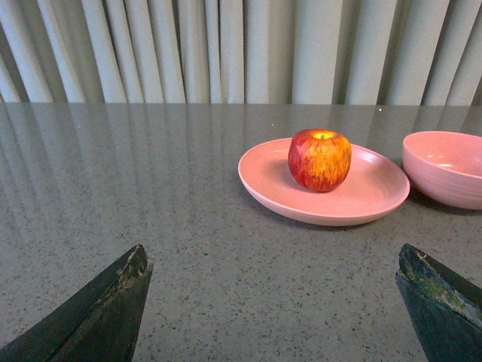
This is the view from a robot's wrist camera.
Question: Tell me if the apple seen at (319, 158) is wider than 0.038 m.
(A) No
(B) Yes
Answer: B

Question: Camera-to-plate seen at (279, 189) range?
(A) 0.09 m
(B) 0.04 m
(C) 0.18 m
(D) 0.36 m
Answer: D

Question: Work out how far the bowl seen at (444, 176) is from the camera's viewpoint.
(A) 0.46 m
(B) 0.30 m
Answer: B

Question: Distance from the bowl seen at (444, 176) to the plate seen at (279, 189)?
(A) 0.33 m
(B) 0.17 m
Answer: B

